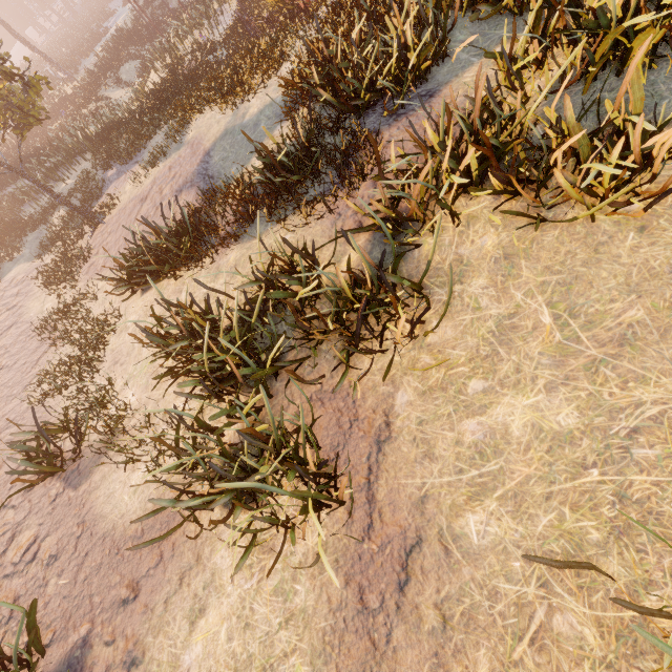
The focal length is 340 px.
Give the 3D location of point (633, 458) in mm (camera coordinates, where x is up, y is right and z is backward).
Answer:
(-1018, 2476, -2795)

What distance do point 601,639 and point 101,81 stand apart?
126 ft

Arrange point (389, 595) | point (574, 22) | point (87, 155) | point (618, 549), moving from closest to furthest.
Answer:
point (618, 549)
point (389, 595)
point (574, 22)
point (87, 155)

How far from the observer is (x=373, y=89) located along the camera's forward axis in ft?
21.6

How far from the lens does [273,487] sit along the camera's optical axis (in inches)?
138

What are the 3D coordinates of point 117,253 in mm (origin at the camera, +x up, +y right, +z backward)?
(2518, -6689, -10266)

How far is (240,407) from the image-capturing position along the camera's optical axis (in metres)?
4.78

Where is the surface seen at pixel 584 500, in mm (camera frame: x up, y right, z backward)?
(-1382, 2089, -2826)

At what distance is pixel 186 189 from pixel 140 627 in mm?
9691

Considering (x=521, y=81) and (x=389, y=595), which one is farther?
(x=521, y=81)

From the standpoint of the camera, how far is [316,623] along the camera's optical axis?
3279 mm

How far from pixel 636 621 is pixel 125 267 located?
9748mm

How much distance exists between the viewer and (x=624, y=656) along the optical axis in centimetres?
235

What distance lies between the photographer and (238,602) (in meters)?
3.69

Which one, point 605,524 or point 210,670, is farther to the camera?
point 210,670

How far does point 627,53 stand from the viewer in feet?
13.1

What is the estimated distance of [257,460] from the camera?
15.0ft

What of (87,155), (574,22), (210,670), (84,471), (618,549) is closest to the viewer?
(618,549)

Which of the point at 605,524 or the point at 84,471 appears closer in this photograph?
the point at 605,524

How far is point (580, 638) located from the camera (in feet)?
8.13

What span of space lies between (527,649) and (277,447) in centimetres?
280

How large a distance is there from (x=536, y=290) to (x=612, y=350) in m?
0.94

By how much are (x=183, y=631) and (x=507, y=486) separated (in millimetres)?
3861
